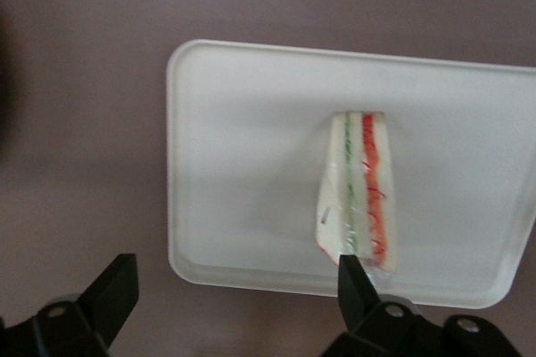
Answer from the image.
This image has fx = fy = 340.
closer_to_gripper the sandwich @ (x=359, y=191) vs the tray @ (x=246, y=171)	The sandwich
